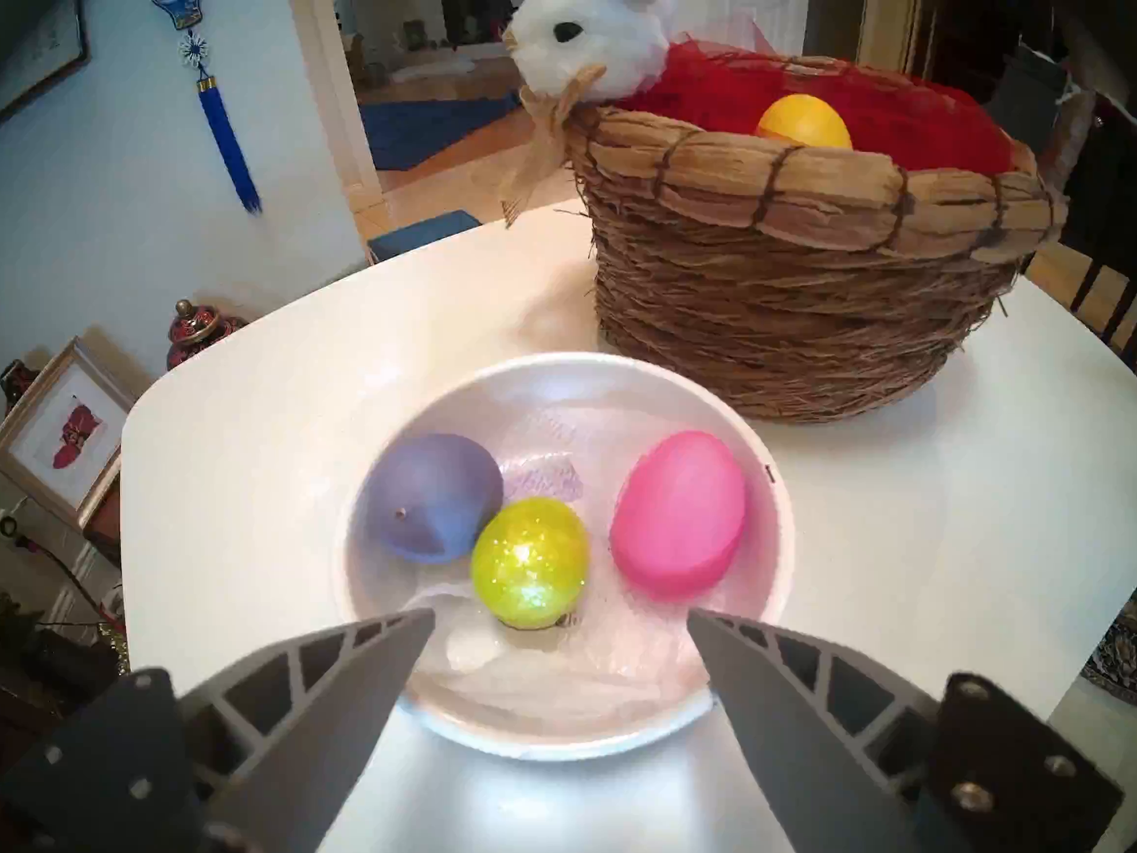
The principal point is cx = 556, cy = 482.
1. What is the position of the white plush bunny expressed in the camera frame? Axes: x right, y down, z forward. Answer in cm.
(0.1, -16.3, 14.9)
